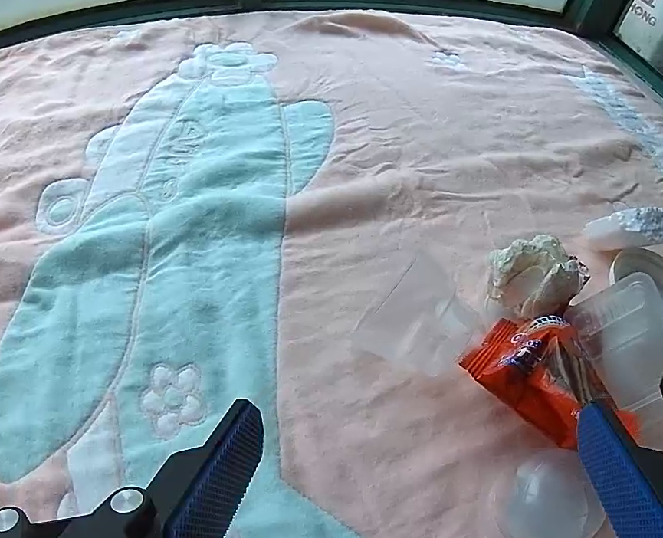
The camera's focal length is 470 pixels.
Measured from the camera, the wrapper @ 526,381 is 0.199 meters away.
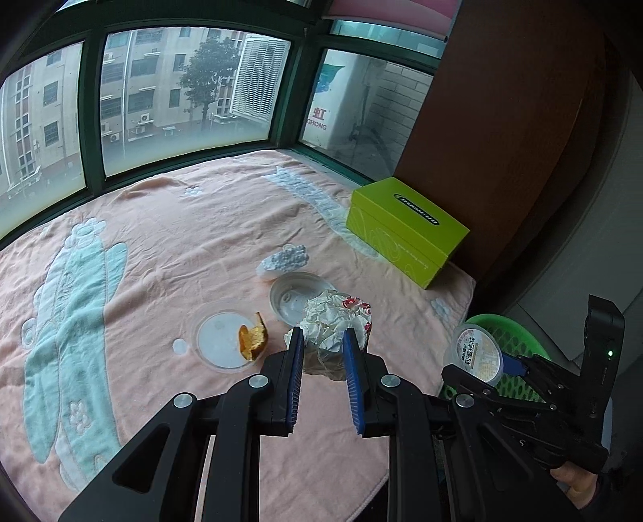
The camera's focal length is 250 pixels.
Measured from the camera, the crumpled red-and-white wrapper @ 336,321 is 0.139 meters away.
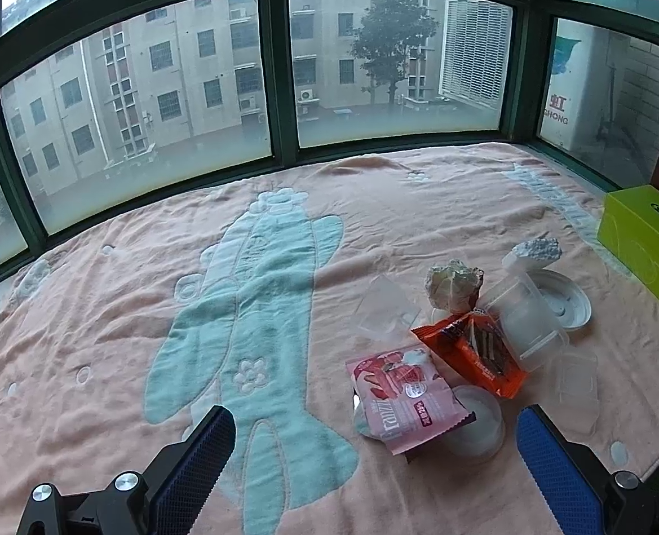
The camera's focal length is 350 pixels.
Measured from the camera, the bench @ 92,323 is 0.387 meters away.
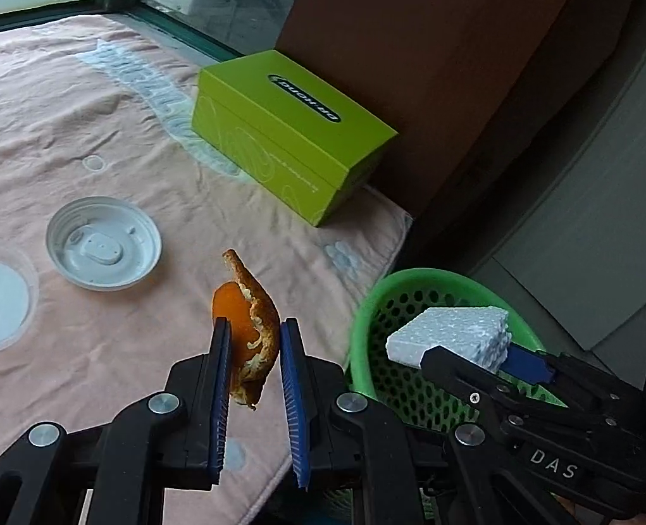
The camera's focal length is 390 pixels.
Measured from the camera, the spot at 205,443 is 0.070 meters away.
